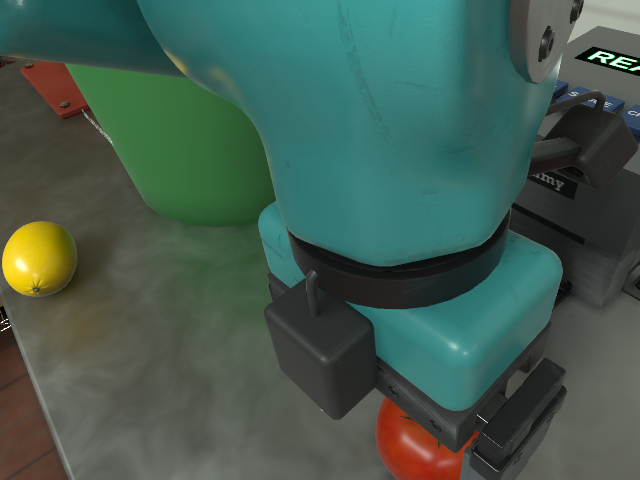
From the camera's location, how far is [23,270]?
418 millimetres

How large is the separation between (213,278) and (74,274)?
0.139 metres

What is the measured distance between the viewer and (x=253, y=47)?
3.77 inches

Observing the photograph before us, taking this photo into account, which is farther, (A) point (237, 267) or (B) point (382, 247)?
(A) point (237, 267)

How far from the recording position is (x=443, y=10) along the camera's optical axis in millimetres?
71

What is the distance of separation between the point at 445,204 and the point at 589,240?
281mm

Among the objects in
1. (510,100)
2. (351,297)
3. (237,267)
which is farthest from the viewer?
(237,267)

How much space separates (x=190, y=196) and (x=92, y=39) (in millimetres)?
366

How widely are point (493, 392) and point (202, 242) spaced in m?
0.369

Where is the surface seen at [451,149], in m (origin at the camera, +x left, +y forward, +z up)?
(-0.026, 0.097, 0.018)

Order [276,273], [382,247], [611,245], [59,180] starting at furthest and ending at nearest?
[59,180], [611,245], [276,273], [382,247]

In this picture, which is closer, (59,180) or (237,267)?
(237,267)

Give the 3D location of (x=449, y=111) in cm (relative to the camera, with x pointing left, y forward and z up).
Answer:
(-2.2, 8.5, 2.2)

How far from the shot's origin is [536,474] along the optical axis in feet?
0.967

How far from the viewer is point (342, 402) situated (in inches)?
6.33

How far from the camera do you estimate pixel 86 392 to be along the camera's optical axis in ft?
1.232

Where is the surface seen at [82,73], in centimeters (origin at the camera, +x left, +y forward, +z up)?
(19.2, 40.6, 13.5)

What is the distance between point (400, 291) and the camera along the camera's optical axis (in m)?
0.135

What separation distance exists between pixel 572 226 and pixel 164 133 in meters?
0.324

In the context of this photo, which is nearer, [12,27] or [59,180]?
[12,27]

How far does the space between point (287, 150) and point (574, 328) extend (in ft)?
1.062

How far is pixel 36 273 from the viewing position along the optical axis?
0.420 m

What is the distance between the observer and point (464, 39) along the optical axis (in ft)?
0.246
